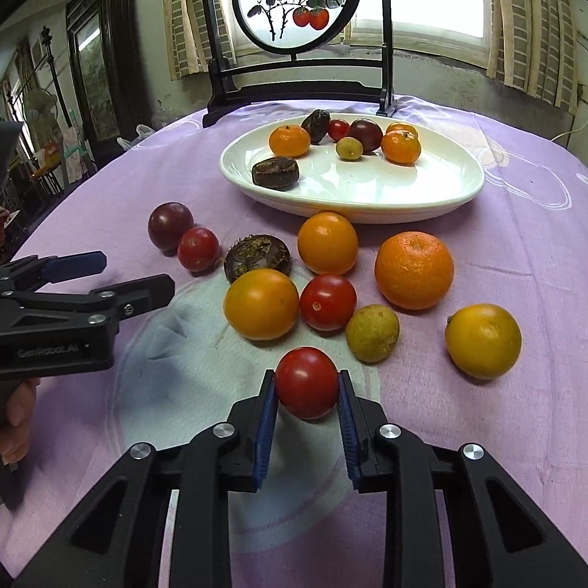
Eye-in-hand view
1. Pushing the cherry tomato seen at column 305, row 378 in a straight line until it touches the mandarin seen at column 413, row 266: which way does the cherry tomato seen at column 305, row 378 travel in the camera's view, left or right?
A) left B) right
B) right
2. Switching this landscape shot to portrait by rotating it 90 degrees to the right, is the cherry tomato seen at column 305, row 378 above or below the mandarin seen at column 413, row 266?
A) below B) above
B) above
